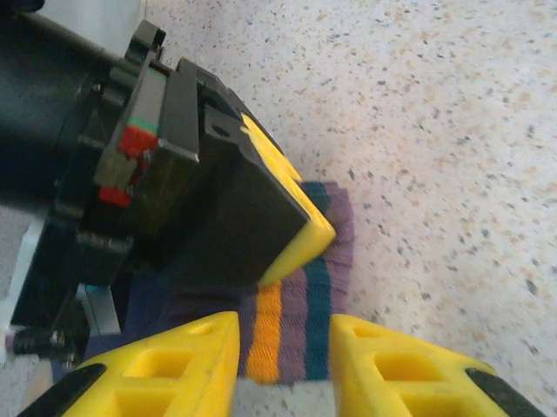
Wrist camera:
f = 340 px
How much distance separates the camera from the striped cuff seen at (304,287), in cm? A rough figure will do. Leave out the unit.
=> 14
How much distance separates the camera from the spot at (308,213), in cm? A rough figure will do. Leave out the unit.
=> 12
How much distance separates the camera from the spot at (556,275), in cm? A rough figure will do. Leave out the unit.
=> 12
How much distance separates the camera from the spot at (224,136), in cm? A rough figure will do. Leave out the unit.
=> 10
How much distance separates the camera from the spot at (340,262), in cm? A rough figure will do. Leave out the unit.
=> 15
How much distance separates the camera from the spot at (377,366), in cm? A rough figure will do. Leave out the unit.
=> 7
camera to the spot at (514,257) distance pls
Report lengths in cm. A rough figure will do. Leave out the unit.
=> 13
camera to the spot at (452,244) distance pls
Report lengths in cm. A rough figure will do. Leave out the unit.
=> 14
